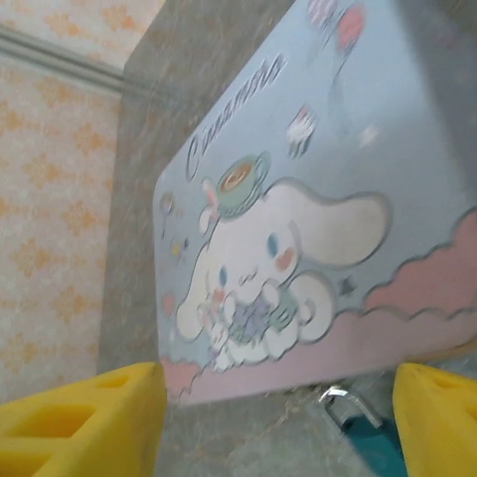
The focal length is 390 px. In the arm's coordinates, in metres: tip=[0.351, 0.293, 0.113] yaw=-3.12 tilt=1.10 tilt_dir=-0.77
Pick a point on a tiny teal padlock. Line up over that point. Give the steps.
Tiny teal padlock: at (373, 436)
Spot straight below the gripper: (340, 375)
Gap right in the picture: about -0.041 m (measured in the arm's xy plane; from this camera angle, the point appears right of the landing spot)
Gap up in the picture: about -0.032 m
Picture right, in the arm's axes = (cos(yaw), sin(yaw)) = (cos(-3.12), sin(-3.12)) = (-1.000, -0.022)
Picture up, in the arm's axes = (-sin(yaw), cos(yaw)) = (0.022, -1.000)
Move = gap right * picture right + gap up * picture up = -0.041 * (-1.000, -0.022) + (-0.032) * (0.022, -1.000) = (0.040, 0.033) m
Goal = tip + move = (0.351, 0.293) + (0.040, 0.033) = (0.391, 0.326) m
Distance to move = sqrt(0.040^2 + 0.033^2) = 0.052 m
Lined up before the move (within 0.02 m)? 0.052 >= 0.02, so no
